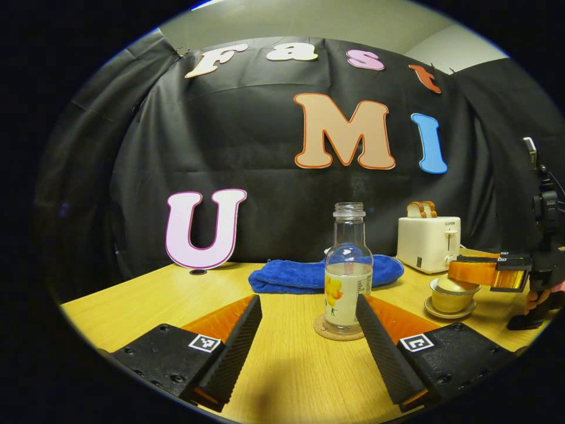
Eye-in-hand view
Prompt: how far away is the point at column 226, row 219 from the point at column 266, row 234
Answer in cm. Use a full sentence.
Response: Going straight from the point at column 266, row 234 to the point at column 226, row 219 covers 13.9 cm.

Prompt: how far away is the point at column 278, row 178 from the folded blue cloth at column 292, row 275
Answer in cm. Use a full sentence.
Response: Going straight from the folded blue cloth at column 292, row 275 to the point at column 278, row 178 covers 35.0 cm.

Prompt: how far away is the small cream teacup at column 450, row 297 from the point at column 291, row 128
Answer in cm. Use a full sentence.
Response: Going straight from the point at column 291, row 128 to the small cream teacup at column 450, row 297 covers 65.7 cm.

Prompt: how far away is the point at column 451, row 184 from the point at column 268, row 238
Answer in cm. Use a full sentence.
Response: Going straight from the point at column 268, row 238 to the point at column 451, row 184 covers 74.6 cm.

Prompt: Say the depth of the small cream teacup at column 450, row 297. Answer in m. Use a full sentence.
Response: Relative to the camera, the small cream teacup at column 450, row 297 sits at a depth of 0.146 m.

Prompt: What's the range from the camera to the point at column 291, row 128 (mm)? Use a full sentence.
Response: The estimated depth of the point at column 291, row 128 from the camera is 584 mm.

